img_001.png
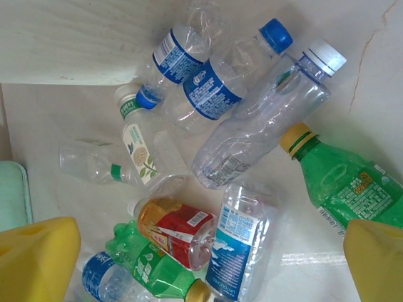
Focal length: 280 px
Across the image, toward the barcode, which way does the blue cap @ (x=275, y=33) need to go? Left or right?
Left
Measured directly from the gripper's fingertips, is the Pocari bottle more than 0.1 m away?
Yes
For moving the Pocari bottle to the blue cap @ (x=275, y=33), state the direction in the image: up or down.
Up
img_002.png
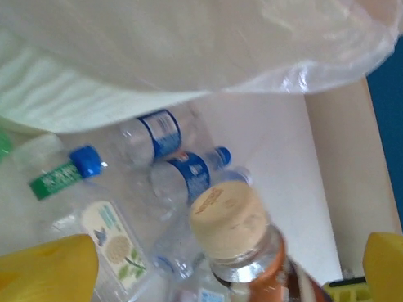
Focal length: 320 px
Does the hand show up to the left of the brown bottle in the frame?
Yes
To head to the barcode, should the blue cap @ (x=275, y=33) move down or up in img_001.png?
Down
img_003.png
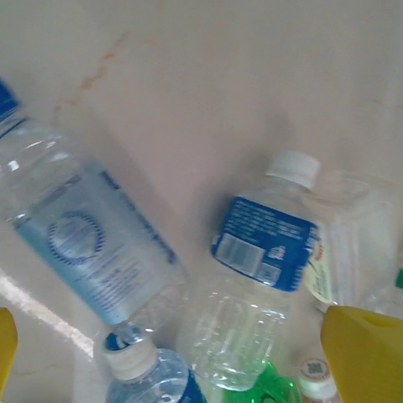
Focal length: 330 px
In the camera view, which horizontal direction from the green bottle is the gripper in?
Left
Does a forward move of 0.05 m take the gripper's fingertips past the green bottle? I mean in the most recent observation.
No
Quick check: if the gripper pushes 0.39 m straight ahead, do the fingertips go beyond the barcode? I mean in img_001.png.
Yes
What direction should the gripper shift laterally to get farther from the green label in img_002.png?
Right
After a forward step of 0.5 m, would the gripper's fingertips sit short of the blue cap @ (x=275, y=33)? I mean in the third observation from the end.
No
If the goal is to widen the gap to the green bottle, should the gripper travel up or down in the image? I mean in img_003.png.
Up
